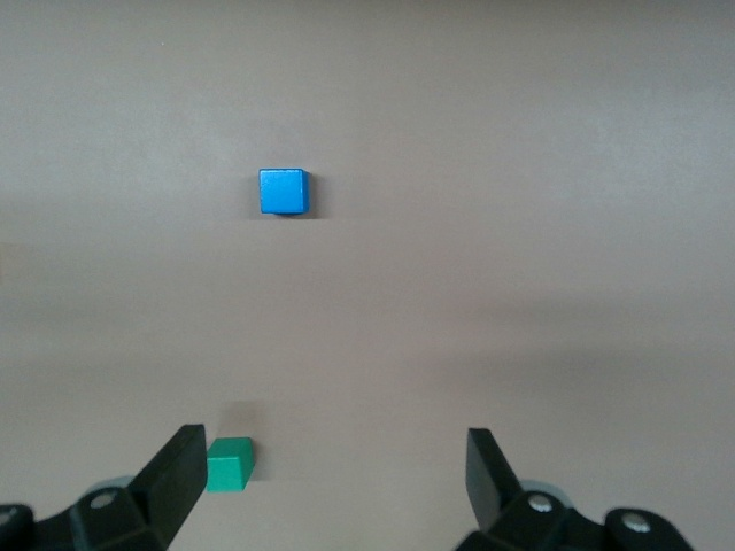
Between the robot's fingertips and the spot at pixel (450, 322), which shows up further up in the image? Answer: The spot at pixel (450, 322) is further up in the image.
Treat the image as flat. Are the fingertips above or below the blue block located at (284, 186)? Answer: The fingertips appear below the blue block located at (284, 186) in the image.
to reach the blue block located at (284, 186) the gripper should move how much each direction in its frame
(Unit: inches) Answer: My fingers reach the blue block located at (284, 186) once I move 3.3 inches to the left, 4.8 inches up and 14.2 inches forward.
